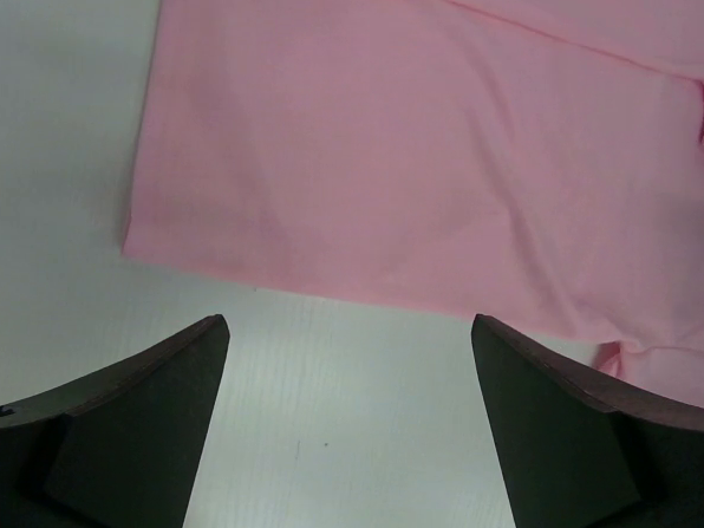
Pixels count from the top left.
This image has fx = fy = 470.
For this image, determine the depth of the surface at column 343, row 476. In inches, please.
11.8 in
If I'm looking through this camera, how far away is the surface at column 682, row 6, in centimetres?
30.4 cm
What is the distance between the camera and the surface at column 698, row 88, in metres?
0.322 m
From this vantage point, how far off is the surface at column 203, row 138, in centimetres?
23.2 cm
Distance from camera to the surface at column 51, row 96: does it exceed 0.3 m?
no
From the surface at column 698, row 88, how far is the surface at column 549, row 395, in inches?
13.7 in
